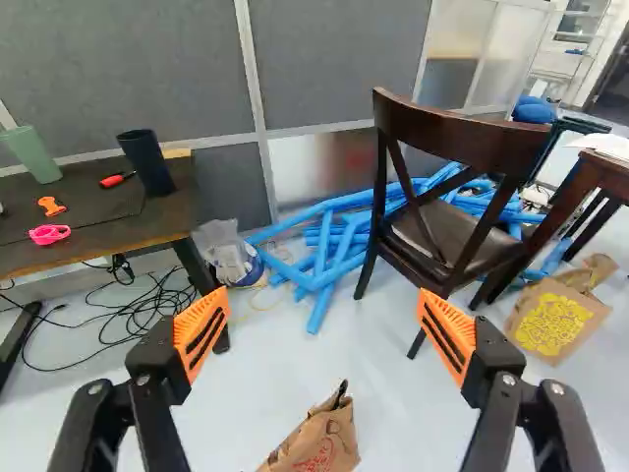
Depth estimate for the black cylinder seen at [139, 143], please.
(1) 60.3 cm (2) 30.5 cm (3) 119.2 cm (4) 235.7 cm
1
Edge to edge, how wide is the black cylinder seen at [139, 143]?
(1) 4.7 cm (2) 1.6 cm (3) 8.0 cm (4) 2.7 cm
3
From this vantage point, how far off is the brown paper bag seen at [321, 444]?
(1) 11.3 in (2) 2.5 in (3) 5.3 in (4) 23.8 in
4
